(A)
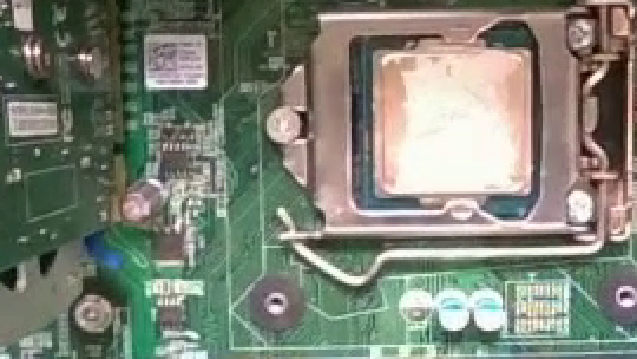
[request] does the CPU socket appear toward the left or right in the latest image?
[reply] right
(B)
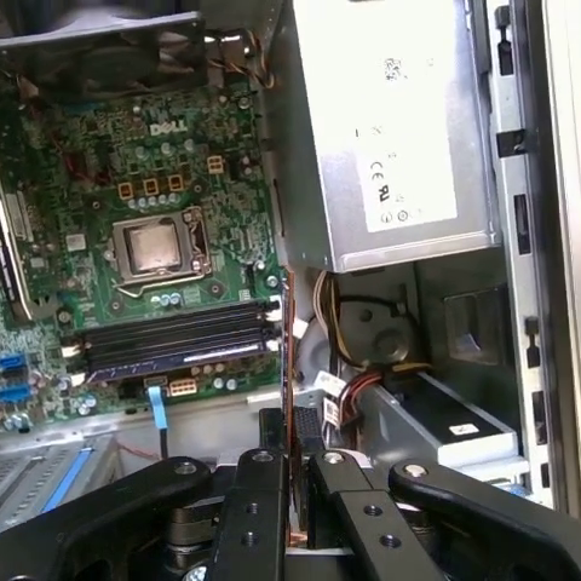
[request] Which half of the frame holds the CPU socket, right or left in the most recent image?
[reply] left
